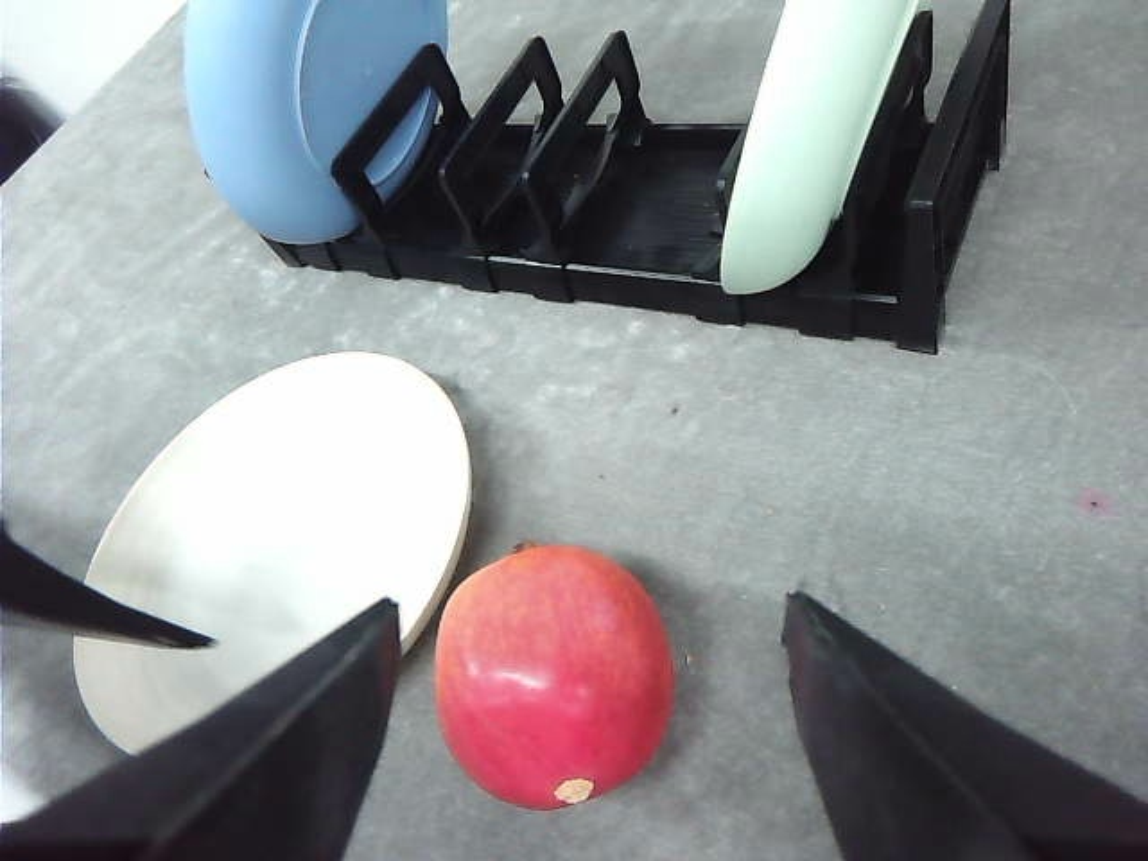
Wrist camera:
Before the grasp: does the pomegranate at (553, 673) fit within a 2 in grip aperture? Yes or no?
No
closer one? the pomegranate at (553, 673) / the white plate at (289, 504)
The pomegranate sits closer.
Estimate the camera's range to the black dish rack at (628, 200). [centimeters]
Its depth is about 42.8 cm.
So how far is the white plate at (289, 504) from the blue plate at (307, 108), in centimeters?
Somewhere around 19.0 cm.
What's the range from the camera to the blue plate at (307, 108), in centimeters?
About 38.4 cm from the camera.
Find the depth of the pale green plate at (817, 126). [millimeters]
Roughly 230 mm.
